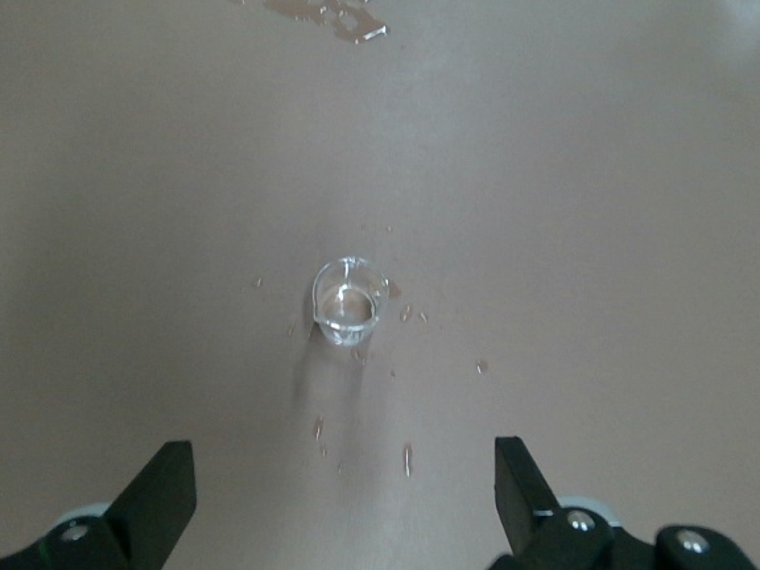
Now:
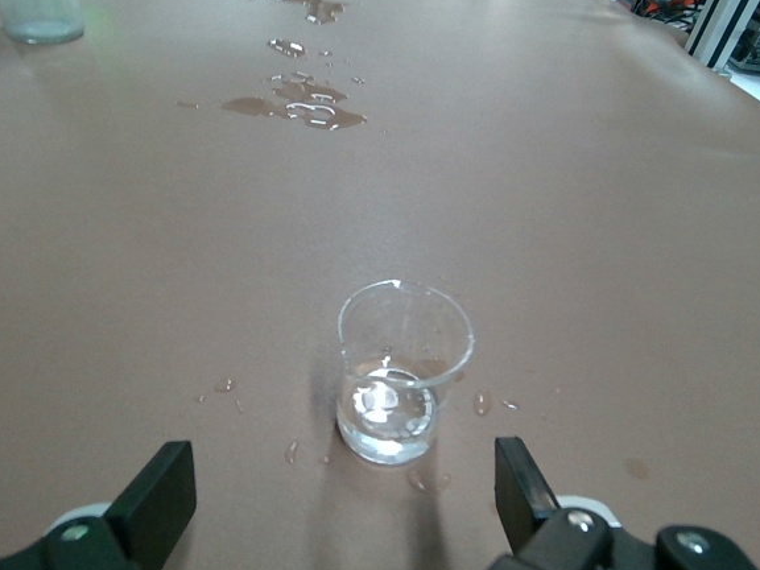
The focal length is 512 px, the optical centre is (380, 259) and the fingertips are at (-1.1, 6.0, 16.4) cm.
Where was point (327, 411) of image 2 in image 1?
[311, 314]
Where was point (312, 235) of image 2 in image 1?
[320, 161]
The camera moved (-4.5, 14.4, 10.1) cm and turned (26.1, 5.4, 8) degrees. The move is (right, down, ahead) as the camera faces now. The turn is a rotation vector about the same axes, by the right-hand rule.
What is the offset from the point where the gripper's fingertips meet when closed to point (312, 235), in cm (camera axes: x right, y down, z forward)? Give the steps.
Same point in image 1: (320, 161)
Lens distortion: small
With the camera's turn undone = (320, 161) rotated by (-26.1, -5.4, -8) degrees = (271, 412)
Shift in y = 412 - 235 = 177 px
Pixels from centre = 412 - 259 = 153 px
Depth = (focal length * move down - pixels from centre * move ahead) / shift = (512 * 14.4 - 153 * 10.1) / 177 = (7372.8 - 1545.3) / 177 = 5827.5 / 177 = 32.9 cm
Right of the camera = (x - centre x) * depth / focal length = (312 - 380) * 32.9 / 512 = -4.4 cm
Down from the camera = (y - centre y) * depth / focal length = (235 - 259) * 32.9 / 512 = -1.5 cm
Offset = (right, down, depth) - fingertips = (-4.4, -1.5, 32.9) - (-1.1, 6.0, 16.4) = (-3.3, -7.5, 16.5) cm
Would closing now pinch that exact spot? no
